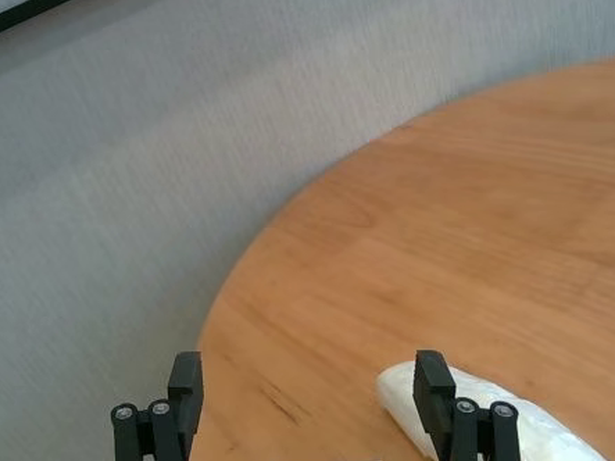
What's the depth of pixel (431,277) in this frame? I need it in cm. approx. 38.3 cm
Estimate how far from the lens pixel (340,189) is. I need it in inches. approx. 20.4 in
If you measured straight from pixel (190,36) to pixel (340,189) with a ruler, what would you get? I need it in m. approx. 0.193 m
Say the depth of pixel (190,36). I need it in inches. approx. 18.0 in
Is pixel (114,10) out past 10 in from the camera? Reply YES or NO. YES
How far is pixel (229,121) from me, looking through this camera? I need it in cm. approx. 50.4 cm
